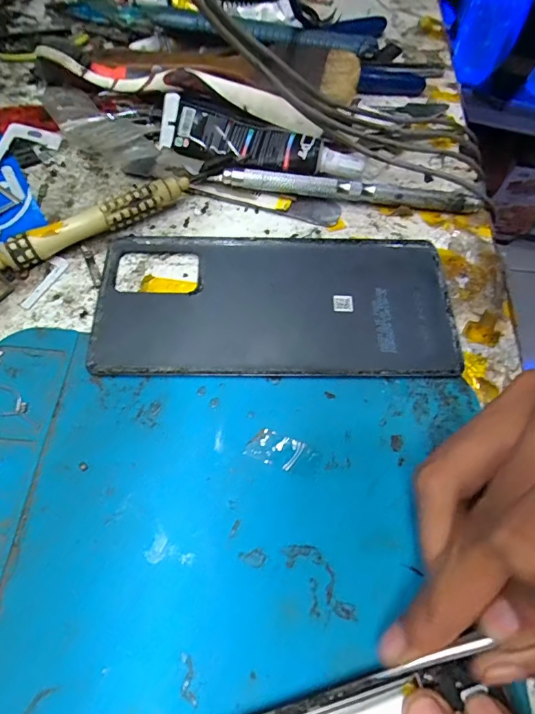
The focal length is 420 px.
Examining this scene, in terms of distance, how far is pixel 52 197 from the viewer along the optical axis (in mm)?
213

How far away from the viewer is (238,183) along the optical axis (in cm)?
21.3

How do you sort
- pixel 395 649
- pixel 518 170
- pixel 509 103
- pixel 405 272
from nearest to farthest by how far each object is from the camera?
pixel 395 649 → pixel 405 272 → pixel 509 103 → pixel 518 170

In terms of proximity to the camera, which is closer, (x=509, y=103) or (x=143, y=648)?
(x=143, y=648)

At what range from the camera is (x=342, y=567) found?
143 millimetres

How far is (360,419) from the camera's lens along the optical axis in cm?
16.7

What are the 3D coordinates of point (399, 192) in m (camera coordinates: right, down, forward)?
(0.067, -0.083, 0.215)

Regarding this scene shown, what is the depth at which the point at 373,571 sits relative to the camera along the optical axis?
0.143 meters

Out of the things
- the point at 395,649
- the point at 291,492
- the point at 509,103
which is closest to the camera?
the point at 395,649

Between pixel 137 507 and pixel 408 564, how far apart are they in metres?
0.095

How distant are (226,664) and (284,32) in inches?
12.34

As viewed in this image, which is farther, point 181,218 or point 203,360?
point 181,218

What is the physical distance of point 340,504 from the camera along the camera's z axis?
0.501 feet

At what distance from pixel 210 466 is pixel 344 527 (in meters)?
0.052

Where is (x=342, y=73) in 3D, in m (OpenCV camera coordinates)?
(0.042, -0.158, 0.237)

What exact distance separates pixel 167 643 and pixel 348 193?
0.668ft

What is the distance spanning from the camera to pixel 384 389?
6.78 inches

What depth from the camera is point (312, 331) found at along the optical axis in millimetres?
184

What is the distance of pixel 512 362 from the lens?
0.182 meters

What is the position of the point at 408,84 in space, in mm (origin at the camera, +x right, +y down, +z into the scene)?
(89, -172, 268)

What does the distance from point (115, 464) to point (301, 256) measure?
0.119 m

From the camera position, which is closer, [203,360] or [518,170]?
[203,360]

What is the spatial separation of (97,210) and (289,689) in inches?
7.69
